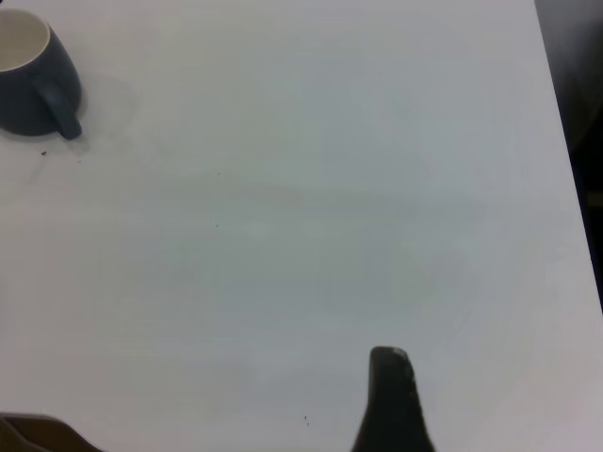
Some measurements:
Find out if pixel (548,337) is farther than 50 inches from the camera No.
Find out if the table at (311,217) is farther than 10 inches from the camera Yes.
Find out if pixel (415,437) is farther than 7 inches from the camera No.
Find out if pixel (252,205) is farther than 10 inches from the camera Yes.
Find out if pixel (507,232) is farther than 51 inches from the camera No.
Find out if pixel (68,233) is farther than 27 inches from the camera No.
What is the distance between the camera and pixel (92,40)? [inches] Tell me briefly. About 24.8 inches.
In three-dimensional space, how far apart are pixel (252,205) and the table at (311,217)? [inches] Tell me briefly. My estimate is 2.2 inches.
